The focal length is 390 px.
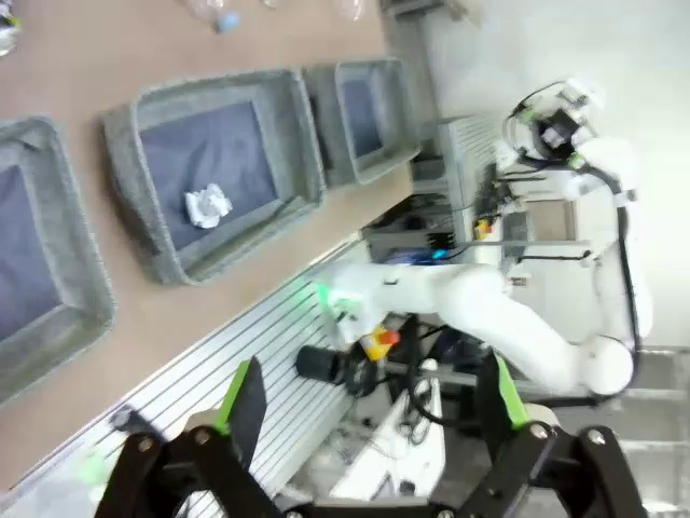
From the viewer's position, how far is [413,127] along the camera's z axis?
839 mm

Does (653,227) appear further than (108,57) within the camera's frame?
Yes

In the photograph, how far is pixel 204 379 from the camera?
67.2 centimetres

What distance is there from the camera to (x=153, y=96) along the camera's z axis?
0.358 m

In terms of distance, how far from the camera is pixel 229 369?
0.723 meters

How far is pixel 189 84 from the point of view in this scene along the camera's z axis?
1.242ft

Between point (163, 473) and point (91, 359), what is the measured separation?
0.370m

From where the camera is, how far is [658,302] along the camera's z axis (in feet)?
9.234

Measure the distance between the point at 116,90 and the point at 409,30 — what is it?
3.068 metres

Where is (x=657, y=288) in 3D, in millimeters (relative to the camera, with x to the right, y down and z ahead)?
(2815, 201, 2774)

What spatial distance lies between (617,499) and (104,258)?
0.471 metres

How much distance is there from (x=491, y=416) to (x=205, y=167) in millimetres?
477

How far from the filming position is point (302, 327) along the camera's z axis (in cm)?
89.5

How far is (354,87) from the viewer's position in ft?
2.489

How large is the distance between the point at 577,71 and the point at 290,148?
2.939 meters

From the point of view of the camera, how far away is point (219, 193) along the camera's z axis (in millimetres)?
467

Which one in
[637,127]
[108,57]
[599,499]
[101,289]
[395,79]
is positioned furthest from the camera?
[637,127]

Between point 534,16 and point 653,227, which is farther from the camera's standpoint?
point 653,227

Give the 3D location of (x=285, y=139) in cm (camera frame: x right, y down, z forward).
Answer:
(-9.8, -19.7, 58.1)

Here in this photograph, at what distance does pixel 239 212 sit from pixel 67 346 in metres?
0.310

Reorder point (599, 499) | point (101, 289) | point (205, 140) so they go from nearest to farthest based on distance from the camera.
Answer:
point (599, 499)
point (101, 289)
point (205, 140)

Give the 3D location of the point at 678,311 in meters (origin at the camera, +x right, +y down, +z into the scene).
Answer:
(3.115, 0.421, 2.722)

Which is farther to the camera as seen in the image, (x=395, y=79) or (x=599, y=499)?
(x=395, y=79)
